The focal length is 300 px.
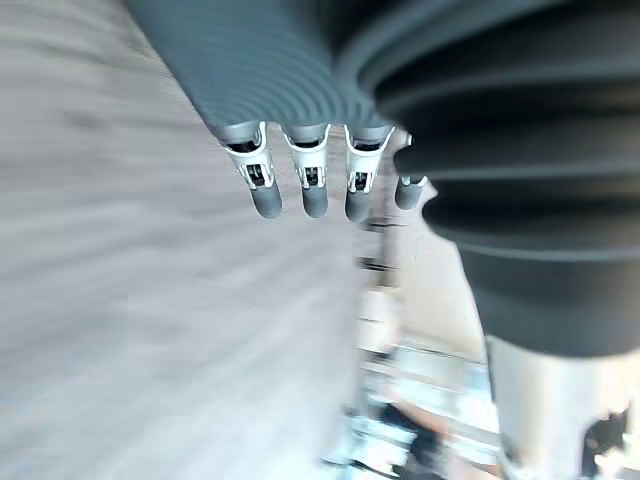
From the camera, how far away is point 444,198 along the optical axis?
8.6cm

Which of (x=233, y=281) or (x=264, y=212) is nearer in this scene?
(x=264, y=212)

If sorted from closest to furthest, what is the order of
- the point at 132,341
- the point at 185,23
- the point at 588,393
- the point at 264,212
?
the point at 185,23 < the point at 588,393 < the point at 264,212 < the point at 132,341

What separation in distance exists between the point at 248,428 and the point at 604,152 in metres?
1.08

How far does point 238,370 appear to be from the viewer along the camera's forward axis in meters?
0.87

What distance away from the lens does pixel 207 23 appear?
0.200ft

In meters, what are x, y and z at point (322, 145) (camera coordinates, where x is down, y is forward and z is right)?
(-0.049, 0.143, -0.003)

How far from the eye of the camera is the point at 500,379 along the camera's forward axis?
0.13 m

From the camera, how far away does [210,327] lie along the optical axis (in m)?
0.76

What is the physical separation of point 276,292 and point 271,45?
0.98 meters

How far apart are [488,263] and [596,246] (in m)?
0.03

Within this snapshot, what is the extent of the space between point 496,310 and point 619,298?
29 mm

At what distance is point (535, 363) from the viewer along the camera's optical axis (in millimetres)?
112

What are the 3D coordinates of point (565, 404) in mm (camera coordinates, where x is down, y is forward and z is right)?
(59, 115, 90)

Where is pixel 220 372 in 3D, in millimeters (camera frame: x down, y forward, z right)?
(326, 803, -286)

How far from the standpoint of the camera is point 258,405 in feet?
3.17

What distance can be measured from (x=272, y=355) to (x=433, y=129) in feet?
3.41

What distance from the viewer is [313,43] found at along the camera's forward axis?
62mm

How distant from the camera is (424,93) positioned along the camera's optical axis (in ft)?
0.20

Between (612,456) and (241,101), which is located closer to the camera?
(241,101)

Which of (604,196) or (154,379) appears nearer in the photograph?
(604,196)

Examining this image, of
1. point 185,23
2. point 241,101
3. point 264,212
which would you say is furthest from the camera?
point 264,212

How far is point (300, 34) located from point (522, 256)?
69mm
